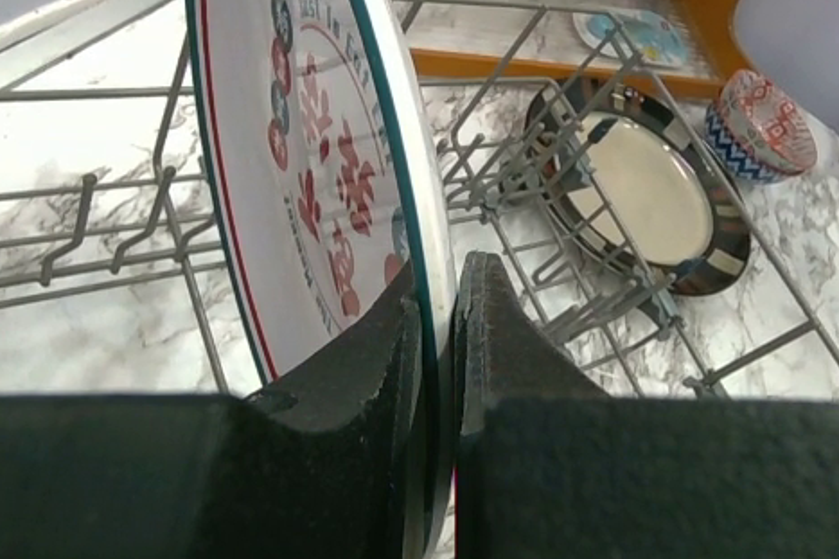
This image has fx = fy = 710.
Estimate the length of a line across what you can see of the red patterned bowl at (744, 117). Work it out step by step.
Actual span ≈ 12.4 cm
Opposite edges: (725, 82), (810, 167)
Apparent span = √((810 - 725)² + (167 - 82)²) = 120 px
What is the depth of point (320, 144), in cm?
18.4
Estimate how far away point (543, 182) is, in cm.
52.8
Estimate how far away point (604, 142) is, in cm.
61.8
